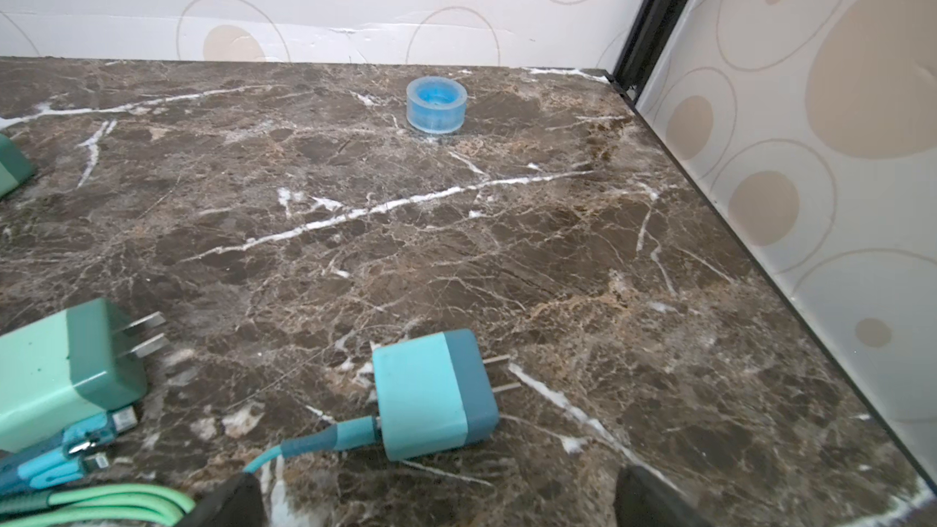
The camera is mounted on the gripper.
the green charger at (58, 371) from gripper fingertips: 14.9 cm.
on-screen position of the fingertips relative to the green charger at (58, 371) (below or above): Below.
